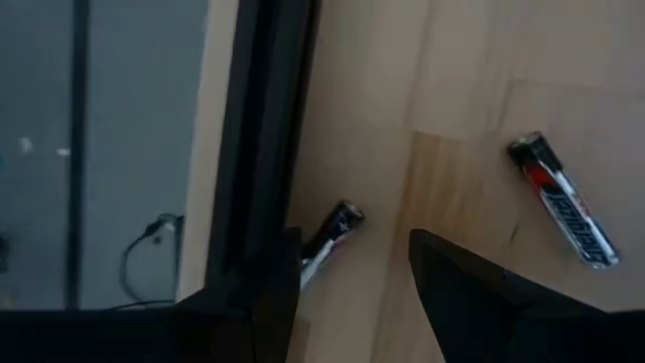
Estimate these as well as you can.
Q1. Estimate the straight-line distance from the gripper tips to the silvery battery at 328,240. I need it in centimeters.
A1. ~1.0 cm.

